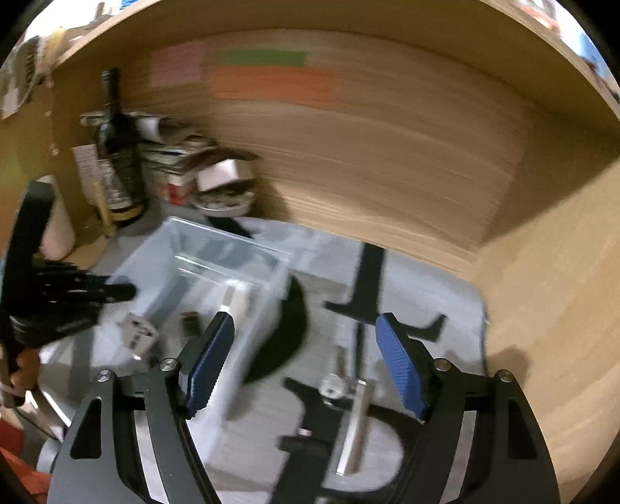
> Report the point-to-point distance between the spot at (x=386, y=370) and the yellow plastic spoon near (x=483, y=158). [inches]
Yellow plastic spoon not visible
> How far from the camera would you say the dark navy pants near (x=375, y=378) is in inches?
Can't see any dark navy pants
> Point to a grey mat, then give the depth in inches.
(x=434, y=279), 13.0 inches
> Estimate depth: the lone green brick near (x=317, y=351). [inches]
No lone green brick in view
